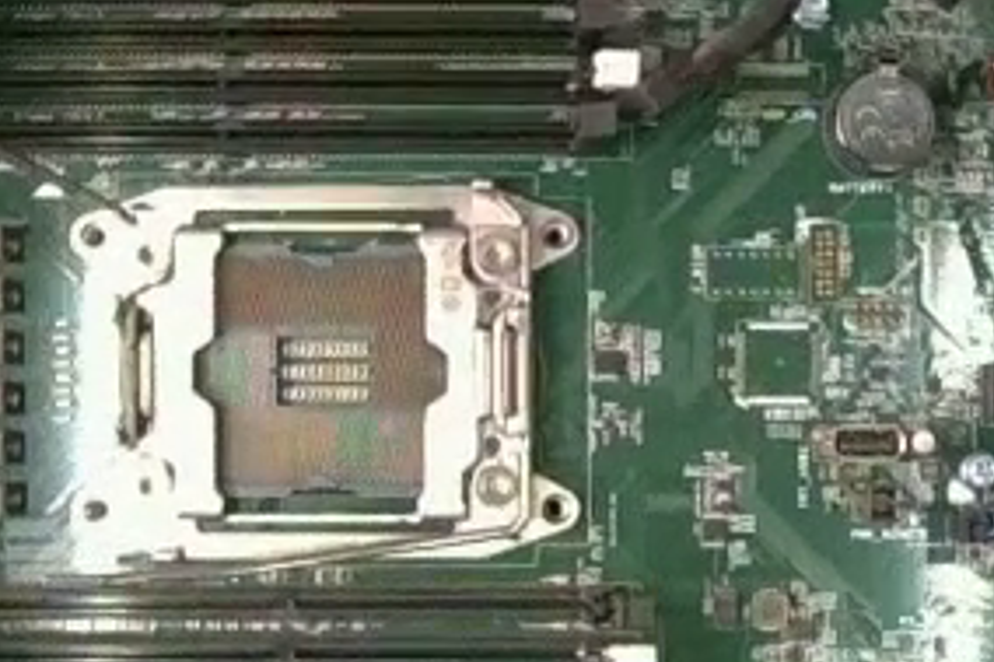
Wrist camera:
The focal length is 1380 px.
### 4.3 cm of clearance, enough for the CPU socket?
A) Yes
B) No
B) No

### Give the 3D distance separating the motherboard seen at (260, 464) and the CPU socket seen at (302, 355).
A) 4.9 cm
B) 2.4 cm
C) 0.6 cm
D) 1.2 cm
B) 2.4 cm

### If I'm looking through this camera, how far away is the motherboard?
A) 28.2 cm
B) 15.7 cm
A) 28.2 cm

